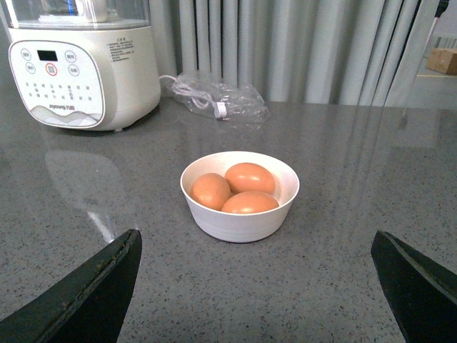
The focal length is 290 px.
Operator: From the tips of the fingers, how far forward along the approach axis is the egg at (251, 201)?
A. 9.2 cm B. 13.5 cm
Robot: B. 13.5 cm
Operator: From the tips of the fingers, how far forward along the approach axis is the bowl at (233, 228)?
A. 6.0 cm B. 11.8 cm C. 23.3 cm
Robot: B. 11.8 cm
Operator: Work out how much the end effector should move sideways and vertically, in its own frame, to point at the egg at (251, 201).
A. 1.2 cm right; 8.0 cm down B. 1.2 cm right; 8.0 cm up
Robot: A. 1.2 cm right; 8.0 cm down
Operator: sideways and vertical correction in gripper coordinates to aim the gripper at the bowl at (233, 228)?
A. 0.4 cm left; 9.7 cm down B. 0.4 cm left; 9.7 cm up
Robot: A. 0.4 cm left; 9.7 cm down
